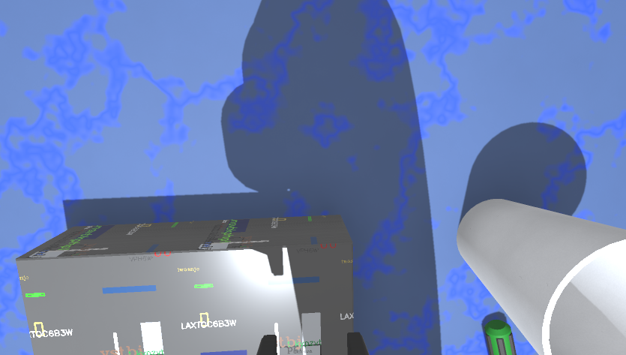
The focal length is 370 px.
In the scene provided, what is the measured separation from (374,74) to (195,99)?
11.9cm

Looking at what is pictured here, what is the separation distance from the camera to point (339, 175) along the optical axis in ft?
0.843

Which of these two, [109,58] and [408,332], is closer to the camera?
[109,58]

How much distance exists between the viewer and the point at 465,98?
0.826 ft

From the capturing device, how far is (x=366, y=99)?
0.248 metres

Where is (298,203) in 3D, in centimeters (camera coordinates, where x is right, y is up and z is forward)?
(-1.0, -1.8, 25.9)

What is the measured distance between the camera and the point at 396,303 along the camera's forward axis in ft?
0.912

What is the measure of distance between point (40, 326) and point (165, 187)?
102 millimetres

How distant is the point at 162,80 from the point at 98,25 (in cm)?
4.9

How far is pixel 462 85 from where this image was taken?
250 mm

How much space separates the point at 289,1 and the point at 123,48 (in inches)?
4.28

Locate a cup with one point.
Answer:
(541, 267)

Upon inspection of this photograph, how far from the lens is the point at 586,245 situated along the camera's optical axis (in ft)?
0.530

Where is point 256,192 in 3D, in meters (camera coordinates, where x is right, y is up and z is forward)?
(-0.039, -0.010, 0.256)

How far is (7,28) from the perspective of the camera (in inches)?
8.96

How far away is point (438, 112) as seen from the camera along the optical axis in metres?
0.252

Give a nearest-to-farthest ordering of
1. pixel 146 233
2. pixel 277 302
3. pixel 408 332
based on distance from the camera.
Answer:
1. pixel 277 302
2. pixel 146 233
3. pixel 408 332

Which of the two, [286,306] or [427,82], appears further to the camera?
[427,82]
